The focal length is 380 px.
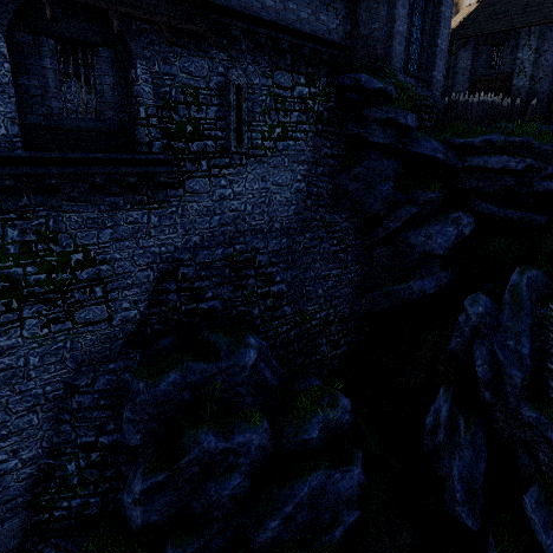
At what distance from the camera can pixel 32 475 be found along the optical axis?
11875 millimetres

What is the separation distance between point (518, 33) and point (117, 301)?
87.5ft

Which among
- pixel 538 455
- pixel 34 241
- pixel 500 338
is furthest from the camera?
pixel 500 338

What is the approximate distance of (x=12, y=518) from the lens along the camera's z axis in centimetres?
1177

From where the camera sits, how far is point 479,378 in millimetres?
14203

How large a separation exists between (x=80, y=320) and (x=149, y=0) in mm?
8742

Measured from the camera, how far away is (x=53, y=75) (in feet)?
31.9

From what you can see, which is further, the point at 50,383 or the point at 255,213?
the point at 255,213

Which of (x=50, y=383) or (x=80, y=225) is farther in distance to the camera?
(x=50, y=383)

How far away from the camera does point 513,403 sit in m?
13.2

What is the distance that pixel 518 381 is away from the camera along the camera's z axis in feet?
42.4

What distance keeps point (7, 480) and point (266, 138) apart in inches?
510

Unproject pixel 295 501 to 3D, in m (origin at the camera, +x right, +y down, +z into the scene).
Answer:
(0.64, 6.65, 11.64)

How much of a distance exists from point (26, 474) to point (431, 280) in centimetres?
1603

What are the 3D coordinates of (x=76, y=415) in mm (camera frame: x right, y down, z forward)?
(-5777, 4005, 11834)

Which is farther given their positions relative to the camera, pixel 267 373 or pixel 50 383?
pixel 267 373

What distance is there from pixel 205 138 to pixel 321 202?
5.82 metres

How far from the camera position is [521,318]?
1394 centimetres

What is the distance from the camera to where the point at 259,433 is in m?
11.6

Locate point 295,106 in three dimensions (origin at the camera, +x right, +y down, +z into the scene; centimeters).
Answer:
(78, -649, 1405)

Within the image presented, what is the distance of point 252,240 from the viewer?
14136mm

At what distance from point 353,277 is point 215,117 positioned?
31.3ft

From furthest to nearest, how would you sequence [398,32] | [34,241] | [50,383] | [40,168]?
[398,32] → [50,383] → [34,241] → [40,168]
